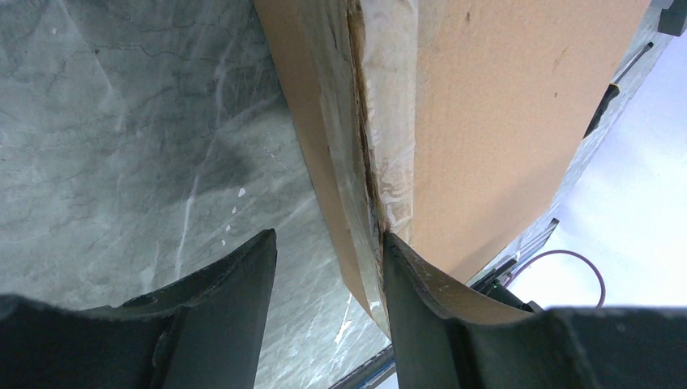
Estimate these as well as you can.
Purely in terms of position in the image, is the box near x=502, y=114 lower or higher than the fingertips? In the image, the box near x=502, y=114 appears higher than the fingertips.
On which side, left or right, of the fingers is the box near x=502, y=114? Right, no doubt.
